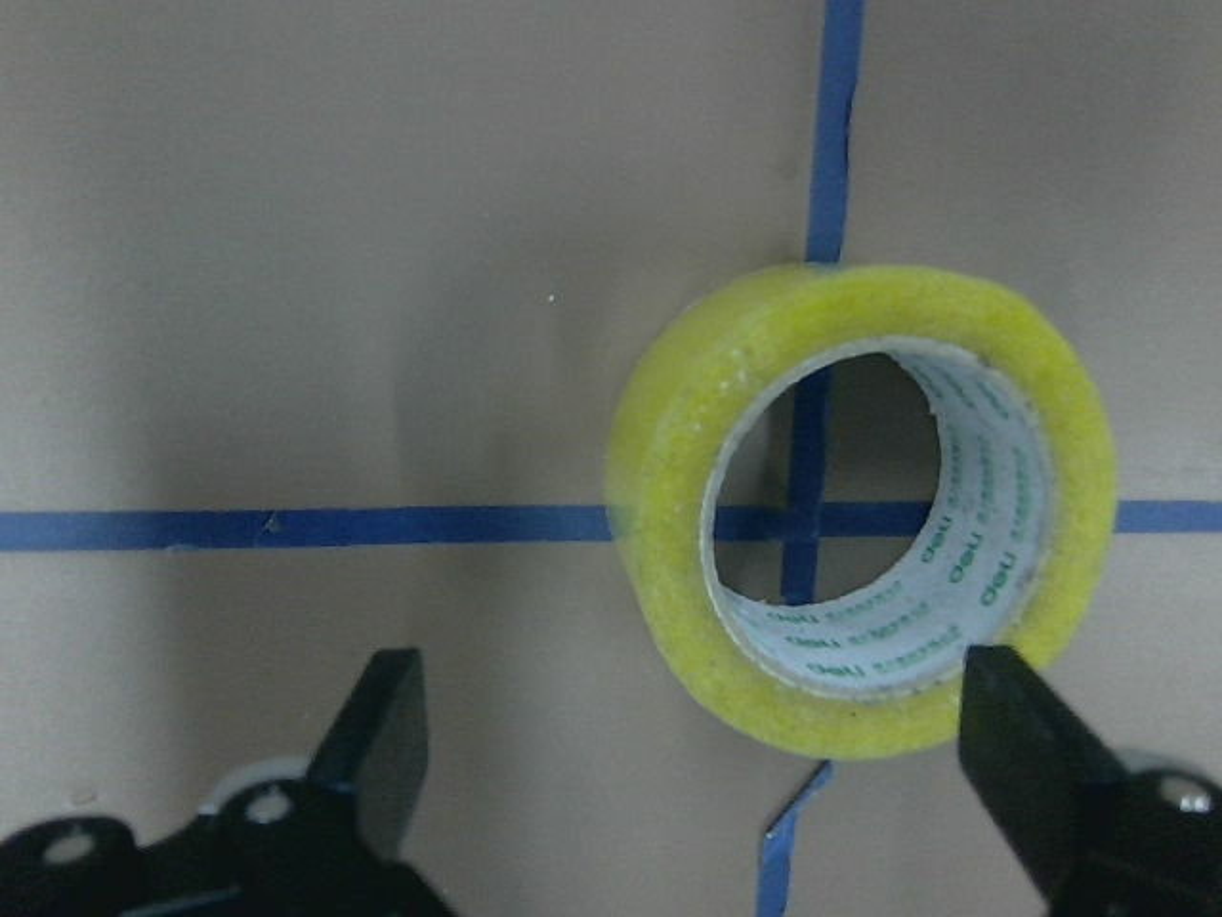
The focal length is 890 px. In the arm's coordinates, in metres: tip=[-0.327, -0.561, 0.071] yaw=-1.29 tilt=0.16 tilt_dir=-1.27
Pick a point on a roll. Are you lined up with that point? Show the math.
Roll: pixel (850, 677)
Where the gripper would land: (662, 611)
Offset right in the picture ≈ 0.046 m
Offset up in the picture ≈ -0.023 m
Picture right, in the arm's axes = (cos(yaw), sin(yaw)) = (cos(-1.29), sin(-1.29)) = (0.277, -0.961)
Picture up, in the arm's axes = (-sin(yaw), cos(yaw)) = (0.961, 0.277)
Move = offset right × picture right + offset up × picture up = 0.046 × (0.277, -0.961) + (-0.023) × (0.961, 0.277) = (-0.009, -0.051) m
Target = tip + move = (-0.327, -0.561) + (-0.009, -0.051) = (-0.336, -0.612) m
Distance to move = √((-0.009)² + (-0.051)²) = 0.052 m
Lined up (within 0.02 m)? 0.052 ≥ 0.02, so no
